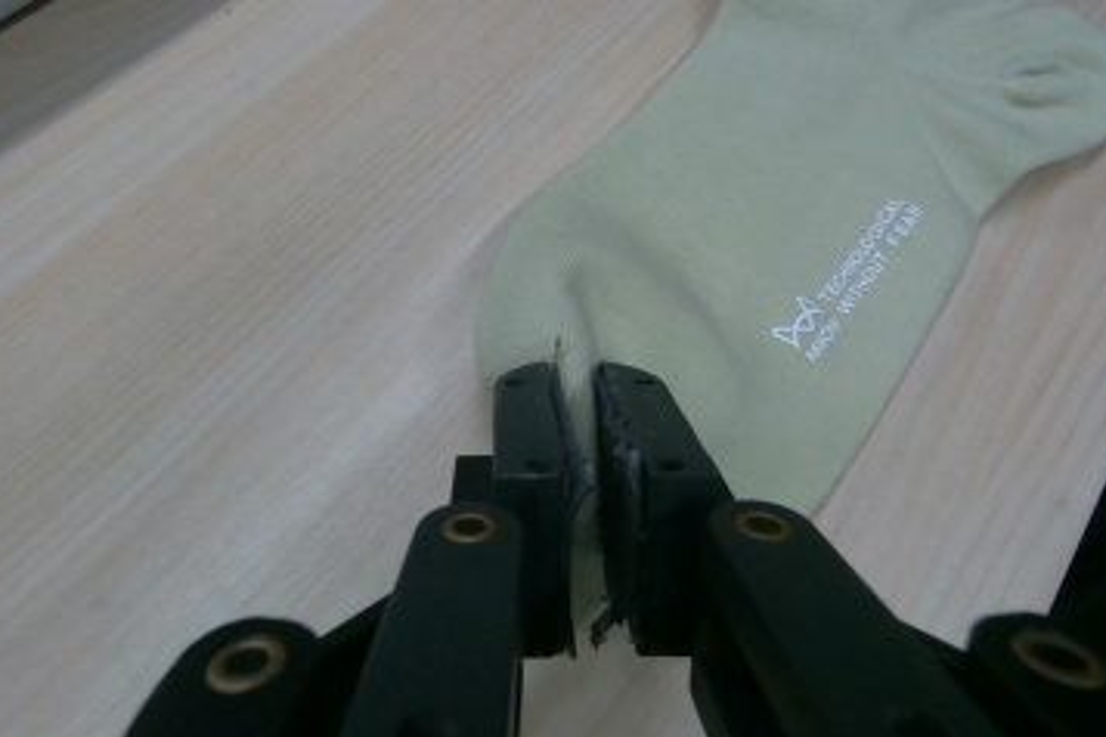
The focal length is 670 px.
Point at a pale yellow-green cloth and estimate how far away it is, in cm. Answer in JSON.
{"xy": [735, 255], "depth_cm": 13.6}
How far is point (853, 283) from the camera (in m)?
0.135
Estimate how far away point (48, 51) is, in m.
0.161
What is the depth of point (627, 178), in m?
0.147
